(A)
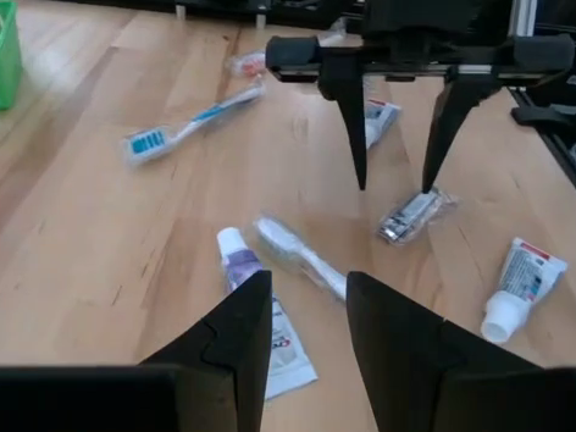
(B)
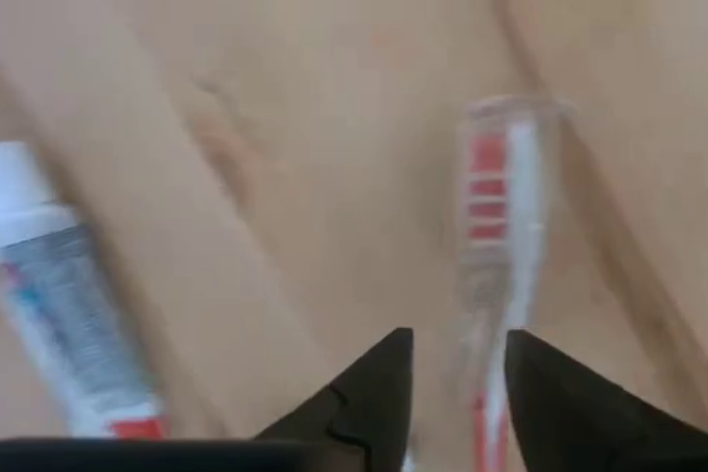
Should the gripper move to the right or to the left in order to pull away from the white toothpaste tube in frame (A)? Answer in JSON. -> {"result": "left"}
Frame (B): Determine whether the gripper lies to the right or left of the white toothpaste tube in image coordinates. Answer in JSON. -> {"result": "right"}
